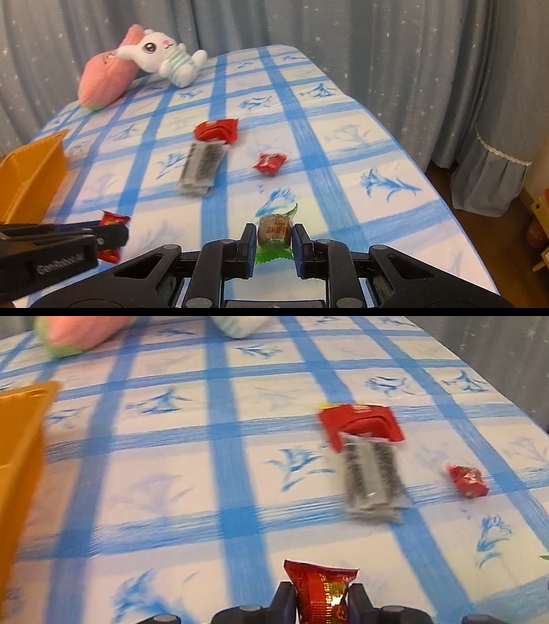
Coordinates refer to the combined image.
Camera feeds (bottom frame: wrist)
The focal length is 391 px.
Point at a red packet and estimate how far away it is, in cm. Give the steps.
Location: (359, 423)
Edge pixels: (324, 430), (396, 419)
Size in the image = sqrt((396 - 324)^2 + (430 - 419)^2) = 73 px
True size ≈ 6.4 cm
Distance from the camera = focal length * true size / size in the image = 391 * 6.4 / 73 = 34.3 cm
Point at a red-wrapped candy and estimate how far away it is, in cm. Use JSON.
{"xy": [323, 610], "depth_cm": 13.4}
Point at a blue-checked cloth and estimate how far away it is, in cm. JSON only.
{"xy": [250, 459], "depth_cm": 30.8}
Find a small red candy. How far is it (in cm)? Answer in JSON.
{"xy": [467, 479], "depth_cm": 28.9}
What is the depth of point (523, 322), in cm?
90.2
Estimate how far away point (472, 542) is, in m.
0.263
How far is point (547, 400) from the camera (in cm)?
102.2
